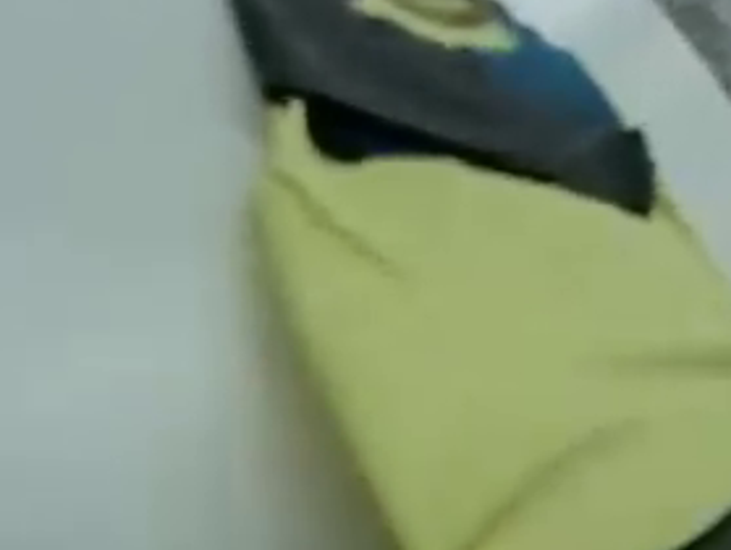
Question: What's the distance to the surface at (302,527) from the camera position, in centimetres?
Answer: 16.9

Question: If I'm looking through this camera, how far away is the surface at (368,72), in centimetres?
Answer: 30.4

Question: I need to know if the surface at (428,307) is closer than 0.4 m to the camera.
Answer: yes

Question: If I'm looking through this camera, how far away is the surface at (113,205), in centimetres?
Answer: 20.3

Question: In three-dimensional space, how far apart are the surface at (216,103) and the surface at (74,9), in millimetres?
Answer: 110

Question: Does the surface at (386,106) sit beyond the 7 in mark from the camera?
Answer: yes

